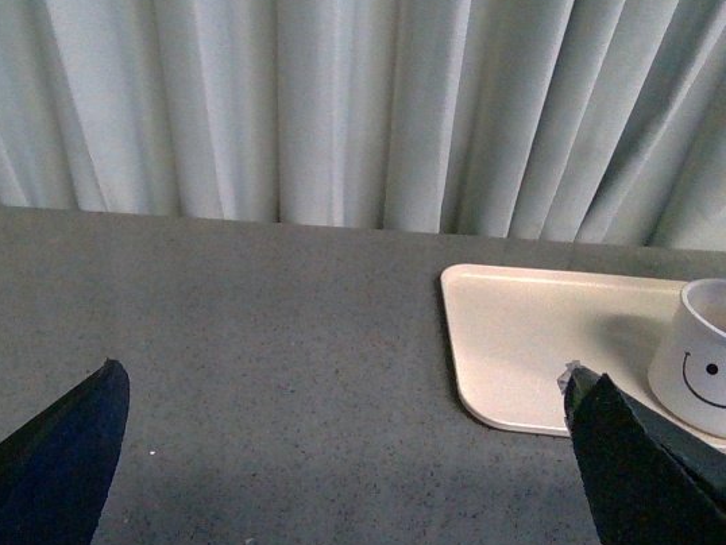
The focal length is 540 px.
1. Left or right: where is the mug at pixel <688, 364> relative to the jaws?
For the mug at pixel <688, 364>, it's right.
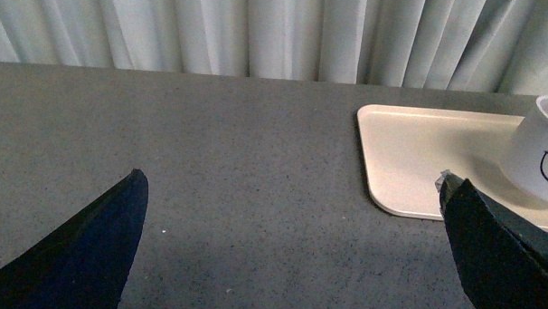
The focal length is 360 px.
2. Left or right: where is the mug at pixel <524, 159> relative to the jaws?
For the mug at pixel <524, 159>, it's right.
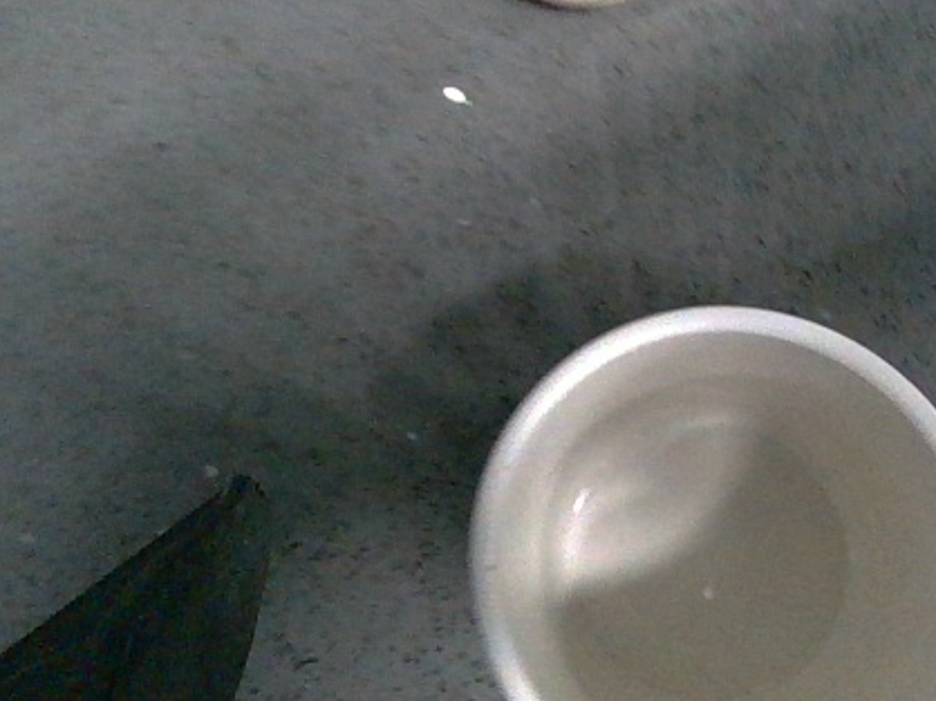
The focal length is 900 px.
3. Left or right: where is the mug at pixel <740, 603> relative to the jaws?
For the mug at pixel <740, 603>, it's right.
